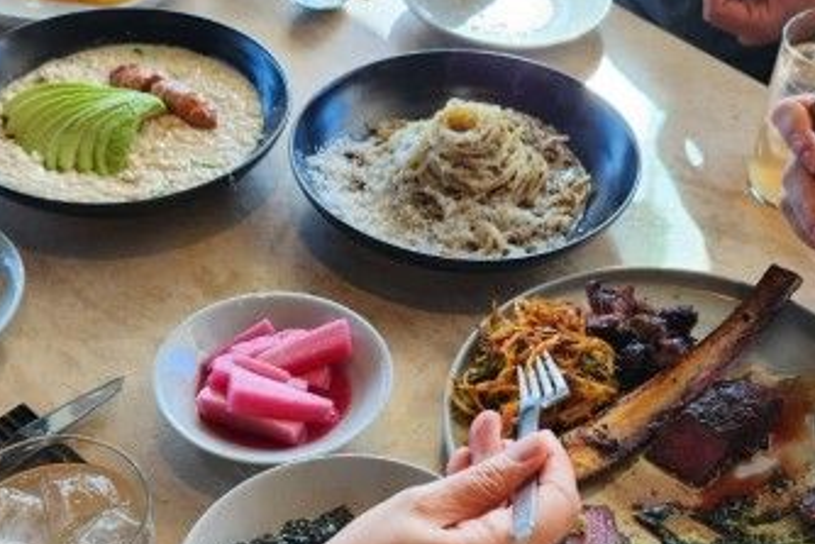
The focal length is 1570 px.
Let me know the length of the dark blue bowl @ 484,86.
Around 8.2in.

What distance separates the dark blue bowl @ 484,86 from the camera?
Around 39.2in.

